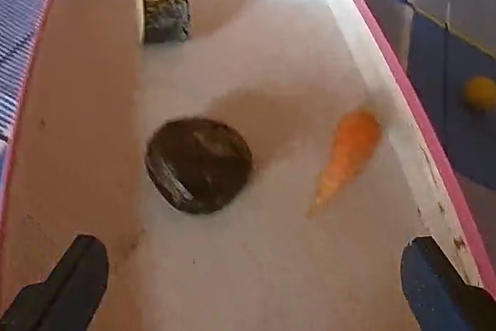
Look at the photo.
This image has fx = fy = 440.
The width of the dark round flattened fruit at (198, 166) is 41 mm.
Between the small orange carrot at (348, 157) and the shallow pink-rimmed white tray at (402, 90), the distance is 54 mm.
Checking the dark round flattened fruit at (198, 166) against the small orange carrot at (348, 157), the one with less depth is the dark round flattened fruit.
